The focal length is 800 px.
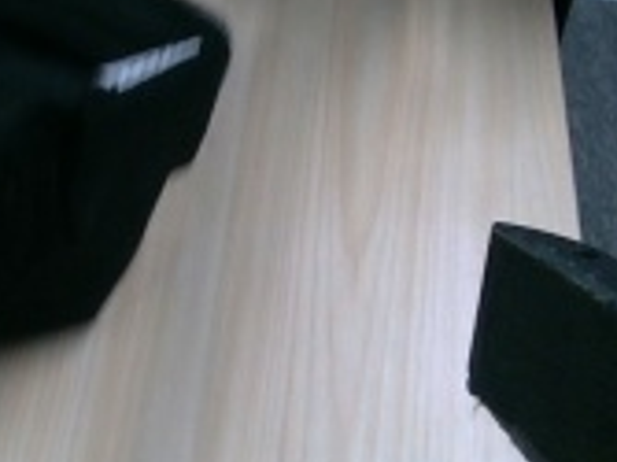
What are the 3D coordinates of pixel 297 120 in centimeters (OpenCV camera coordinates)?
(-0.5, -3.7, 27.6)

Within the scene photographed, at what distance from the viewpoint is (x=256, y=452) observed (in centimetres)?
21.5

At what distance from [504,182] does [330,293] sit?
72 millimetres

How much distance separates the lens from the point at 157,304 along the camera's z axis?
9.11 inches

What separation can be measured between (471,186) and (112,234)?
0.408ft

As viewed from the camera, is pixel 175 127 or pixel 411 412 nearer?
pixel 175 127

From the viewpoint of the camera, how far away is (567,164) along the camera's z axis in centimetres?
28.4

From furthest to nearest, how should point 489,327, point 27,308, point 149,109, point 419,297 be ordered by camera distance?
1. point 419,297
2. point 27,308
3. point 149,109
4. point 489,327

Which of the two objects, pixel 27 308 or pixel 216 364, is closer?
pixel 27 308

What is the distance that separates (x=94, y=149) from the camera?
0.565ft

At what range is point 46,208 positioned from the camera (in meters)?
0.180

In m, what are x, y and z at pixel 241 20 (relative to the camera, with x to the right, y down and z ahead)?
(-0.025, -0.078, 0.298)

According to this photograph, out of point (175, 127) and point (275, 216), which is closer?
point (175, 127)

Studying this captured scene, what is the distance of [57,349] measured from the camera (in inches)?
8.62

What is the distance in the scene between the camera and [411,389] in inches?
9.15

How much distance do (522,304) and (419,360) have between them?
0.143 m

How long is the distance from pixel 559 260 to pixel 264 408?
0.142m

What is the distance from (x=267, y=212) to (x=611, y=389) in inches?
6.97

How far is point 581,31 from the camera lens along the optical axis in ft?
4.390

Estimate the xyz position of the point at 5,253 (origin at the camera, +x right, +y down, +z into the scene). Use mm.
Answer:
(-72, 5, 183)

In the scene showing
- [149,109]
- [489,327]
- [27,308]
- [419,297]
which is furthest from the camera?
[419,297]

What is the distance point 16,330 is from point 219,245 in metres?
0.067

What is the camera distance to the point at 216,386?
8.74 inches
